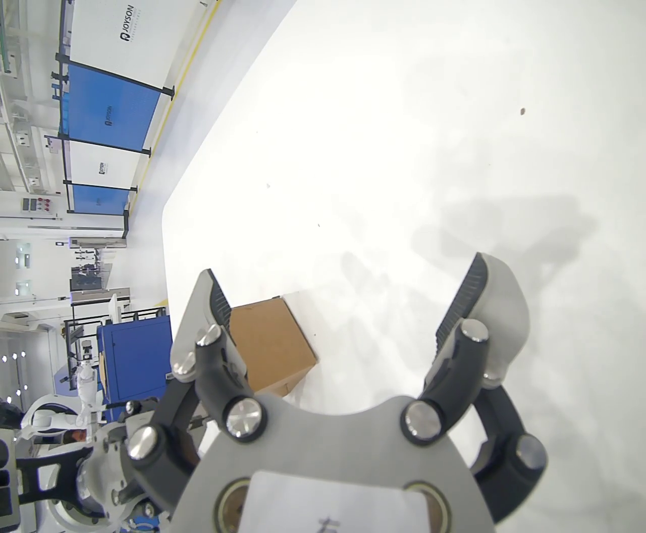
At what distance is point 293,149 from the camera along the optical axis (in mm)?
265

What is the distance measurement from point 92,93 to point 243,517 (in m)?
4.612

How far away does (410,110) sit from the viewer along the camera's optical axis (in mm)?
174

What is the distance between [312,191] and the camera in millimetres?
245

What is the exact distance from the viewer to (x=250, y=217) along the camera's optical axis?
1.089 ft

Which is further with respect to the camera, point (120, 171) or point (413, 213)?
point (120, 171)

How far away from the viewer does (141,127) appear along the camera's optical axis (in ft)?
11.526

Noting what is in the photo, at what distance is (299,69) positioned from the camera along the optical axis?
256mm

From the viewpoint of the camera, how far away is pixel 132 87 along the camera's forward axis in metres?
2.906

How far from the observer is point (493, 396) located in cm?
7.5

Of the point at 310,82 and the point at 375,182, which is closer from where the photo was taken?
the point at 375,182

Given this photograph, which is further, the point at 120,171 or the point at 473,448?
the point at 120,171

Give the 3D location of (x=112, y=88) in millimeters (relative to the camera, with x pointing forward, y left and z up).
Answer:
(2803, 2820, 2165)

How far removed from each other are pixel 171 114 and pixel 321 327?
4.443 metres

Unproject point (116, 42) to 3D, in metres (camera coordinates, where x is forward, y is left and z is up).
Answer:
(2.320, 2.370, 2.341)

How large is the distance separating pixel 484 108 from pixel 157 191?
4.611m

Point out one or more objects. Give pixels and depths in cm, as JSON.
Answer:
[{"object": "carton", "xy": [273, 343], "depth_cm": 22.7}]

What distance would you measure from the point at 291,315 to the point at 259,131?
0.786 feet
